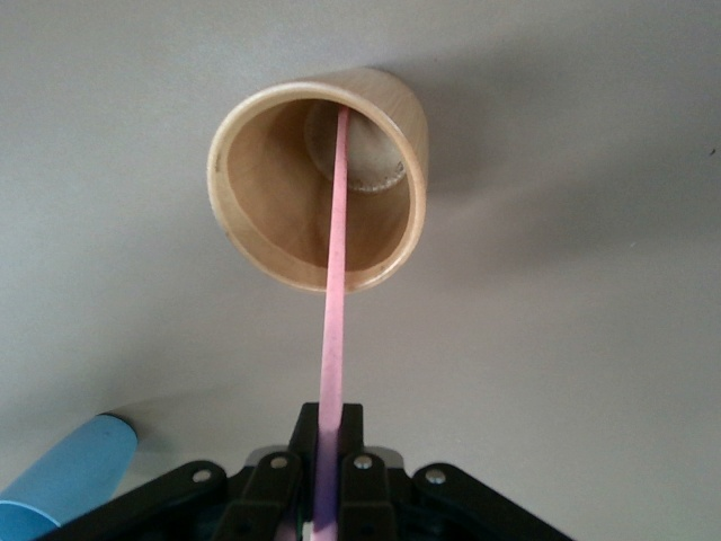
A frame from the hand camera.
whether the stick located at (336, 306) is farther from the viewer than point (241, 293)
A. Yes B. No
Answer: B. No
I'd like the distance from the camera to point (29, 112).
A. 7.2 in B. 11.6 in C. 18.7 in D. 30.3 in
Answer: B. 11.6 in
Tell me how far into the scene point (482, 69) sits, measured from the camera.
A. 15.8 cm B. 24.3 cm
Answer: B. 24.3 cm
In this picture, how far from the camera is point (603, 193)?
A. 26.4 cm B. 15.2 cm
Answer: A. 26.4 cm
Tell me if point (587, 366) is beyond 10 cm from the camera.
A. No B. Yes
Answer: B. Yes
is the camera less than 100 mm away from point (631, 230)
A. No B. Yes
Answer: A. No
